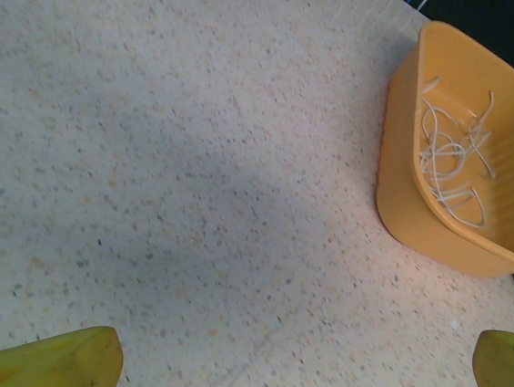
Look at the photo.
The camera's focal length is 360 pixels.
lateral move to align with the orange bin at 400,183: right: 7.7cm
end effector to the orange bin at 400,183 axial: 18.1cm
